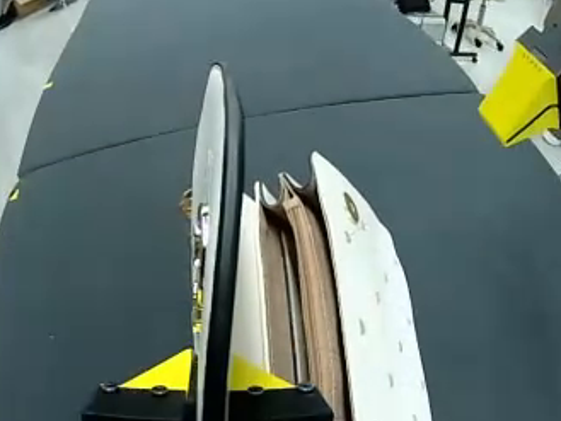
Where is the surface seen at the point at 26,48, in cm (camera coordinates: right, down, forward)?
(-232.8, -162.6, 257.3)

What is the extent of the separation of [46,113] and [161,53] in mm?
215

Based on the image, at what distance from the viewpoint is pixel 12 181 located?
147.2cm

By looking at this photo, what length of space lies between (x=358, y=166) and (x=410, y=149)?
0.239 feet

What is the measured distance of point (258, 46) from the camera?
0.546 meters

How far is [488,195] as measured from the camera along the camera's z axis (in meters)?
0.358

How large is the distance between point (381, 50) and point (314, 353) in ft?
1.764

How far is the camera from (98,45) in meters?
0.603

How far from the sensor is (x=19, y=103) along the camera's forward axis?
1941mm

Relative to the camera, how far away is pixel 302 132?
411 millimetres

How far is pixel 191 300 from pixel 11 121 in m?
2.339

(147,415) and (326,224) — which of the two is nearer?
(147,415)

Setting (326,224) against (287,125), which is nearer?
(326,224)

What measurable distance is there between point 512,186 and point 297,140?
26.7 centimetres

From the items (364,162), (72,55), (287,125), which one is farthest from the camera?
(72,55)

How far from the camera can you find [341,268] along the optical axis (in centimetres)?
15.5

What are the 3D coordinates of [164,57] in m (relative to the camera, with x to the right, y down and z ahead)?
(-0.181, -0.258, 0.539)

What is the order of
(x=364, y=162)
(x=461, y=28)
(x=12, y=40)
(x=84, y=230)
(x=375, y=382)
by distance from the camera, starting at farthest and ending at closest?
(x=12, y=40)
(x=461, y=28)
(x=364, y=162)
(x=84, y=230)
(x=375, y=382)

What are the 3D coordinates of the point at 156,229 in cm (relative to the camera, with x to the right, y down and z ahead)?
(-11.8, 1.8, 33.0)

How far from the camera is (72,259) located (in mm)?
307

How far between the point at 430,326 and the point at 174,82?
0.448 metres

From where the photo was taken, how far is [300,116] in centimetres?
42.9

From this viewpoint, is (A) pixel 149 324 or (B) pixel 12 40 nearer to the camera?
(A) pixel 149 324
